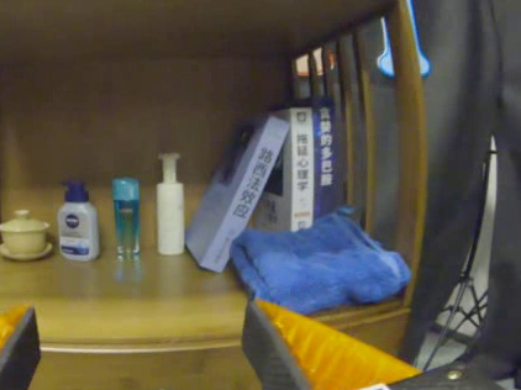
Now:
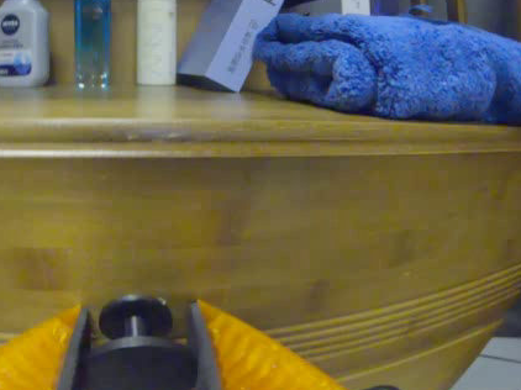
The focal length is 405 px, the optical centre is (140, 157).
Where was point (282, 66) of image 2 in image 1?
[241, 276]
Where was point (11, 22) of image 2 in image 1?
[73, 220]
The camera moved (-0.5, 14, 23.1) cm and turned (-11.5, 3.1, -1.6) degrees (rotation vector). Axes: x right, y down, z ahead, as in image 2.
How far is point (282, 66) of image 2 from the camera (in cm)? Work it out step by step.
Match in image 1: (241, 276)
Lens distortion: too large to triangulate
Depth ≈ 25.9 cm
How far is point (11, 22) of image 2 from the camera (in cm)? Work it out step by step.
Match in image 1: (73, 220)
Lens distortion: too large to triangulate
Depth ≈ 39.2 cm
